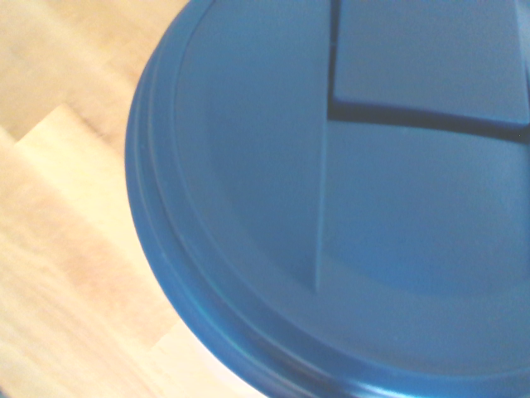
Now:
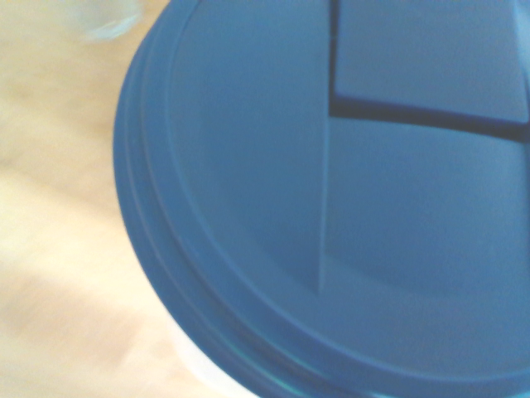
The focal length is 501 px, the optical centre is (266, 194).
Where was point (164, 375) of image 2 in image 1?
[172, 371]
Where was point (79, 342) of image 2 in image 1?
[114, 315]
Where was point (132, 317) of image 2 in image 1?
[165, 311]
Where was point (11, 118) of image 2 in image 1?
[130, 97]
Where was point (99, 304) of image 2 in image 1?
[142, 290]
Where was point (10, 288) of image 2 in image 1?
[74, 247]
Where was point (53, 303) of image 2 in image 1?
[105, 274]
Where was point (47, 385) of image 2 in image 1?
[74, 341]
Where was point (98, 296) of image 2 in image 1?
[144, 282]
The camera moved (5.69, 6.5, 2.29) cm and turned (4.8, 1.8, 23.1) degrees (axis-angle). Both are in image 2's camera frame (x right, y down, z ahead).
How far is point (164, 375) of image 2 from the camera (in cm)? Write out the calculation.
In image 1: (172, 371)
Lens distortion: small
With the camera's turn undone = (172, 371) rotated by (-4.8, -1.8, -23.1) degrees = (241, 447)
Shift in x = 241 − 164 = 77 px
Pixels from centre = 241 − 266 = -25 px
Depth = (focal length × move right − pixels from centre × move ahead) ÷ shift = (501 × 5.69 − (-25) × 2.29) ÷ 77 = (2850.69 − (-57.25)) ÷ 77 = 2907.94 ÷ 77 = 37.8 cm
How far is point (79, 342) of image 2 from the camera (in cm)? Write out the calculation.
In image 1: (114, 315)
Lens distortion: small
With the camera's turn undone = (114, 315) rotated by (-4.8, -1.8, -23.1) degrees = (163, 416)
Shift in x = 163 − 79 = 84 px
Pixels from centre = 163 − 266 = -103 px
Depth = (focal length × move right − pixels from centre × move ahead) ÷ shift = (501 × 5.69 − (-103) × 2.29) ÷ 84 = (2850.69 − (-235.87)) ÷ 84 = 3086.56 ÷ 84 = 36.7 cm
